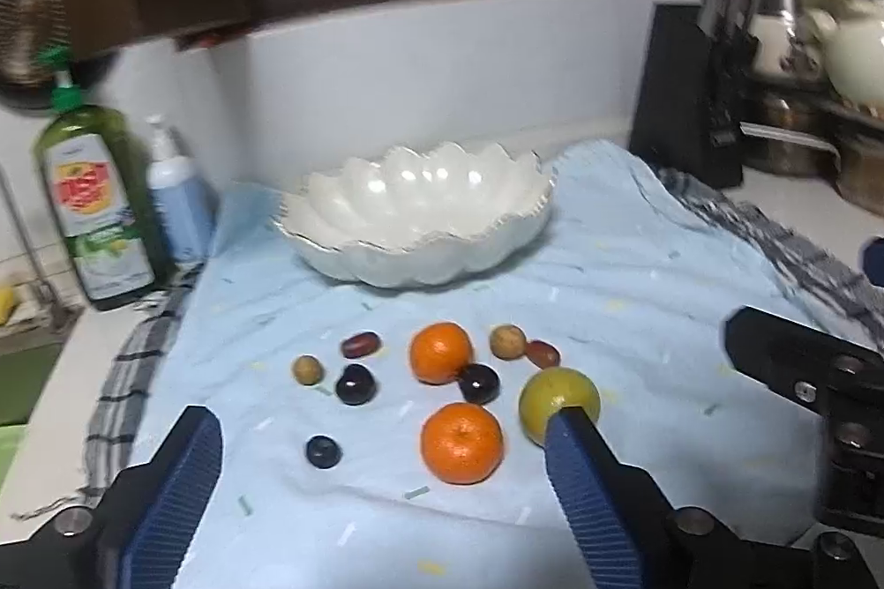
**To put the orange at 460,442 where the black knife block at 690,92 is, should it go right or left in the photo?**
Right

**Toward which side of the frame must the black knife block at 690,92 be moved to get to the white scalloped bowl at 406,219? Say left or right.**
Left

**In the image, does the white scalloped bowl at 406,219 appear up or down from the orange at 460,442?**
Up

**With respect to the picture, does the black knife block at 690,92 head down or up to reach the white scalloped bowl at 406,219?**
Down

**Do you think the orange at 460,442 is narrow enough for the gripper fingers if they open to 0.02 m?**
Nope

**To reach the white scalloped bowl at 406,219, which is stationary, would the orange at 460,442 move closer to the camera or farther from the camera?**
Farther

